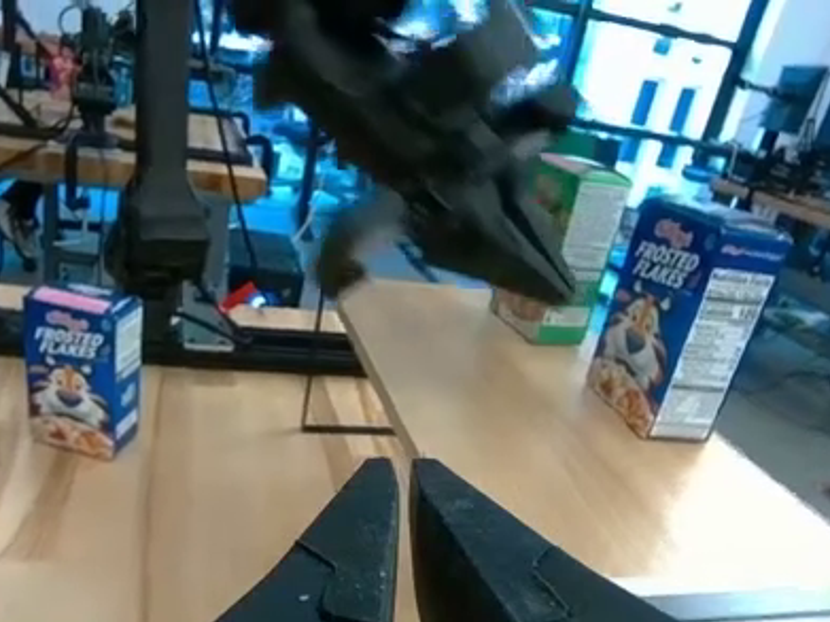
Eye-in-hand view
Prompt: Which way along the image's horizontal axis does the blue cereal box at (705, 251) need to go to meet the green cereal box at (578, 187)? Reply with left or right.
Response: left

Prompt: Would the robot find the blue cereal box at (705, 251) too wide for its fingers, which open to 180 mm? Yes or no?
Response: No.

